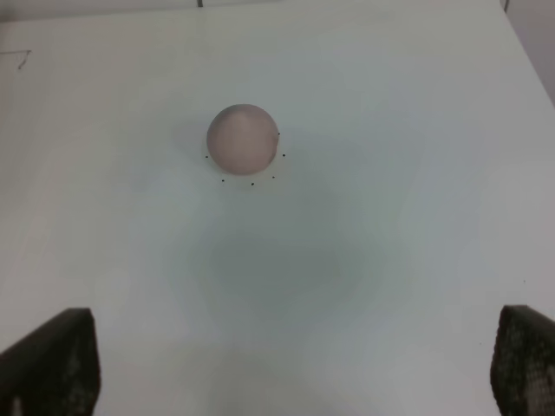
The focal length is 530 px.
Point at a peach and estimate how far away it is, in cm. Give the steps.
Location: (244, 138)
Edges: (206, 139), (278, 139)
Size in the image = 278 - 206 = 72 px
Actual size: about 6.8 cm
Distance from the camera = focal length * actual size / size in the image = 530 * 6.8 / 72 = 50.1 cm
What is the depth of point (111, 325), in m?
0.41
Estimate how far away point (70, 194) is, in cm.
49.7
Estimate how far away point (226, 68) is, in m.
0.61
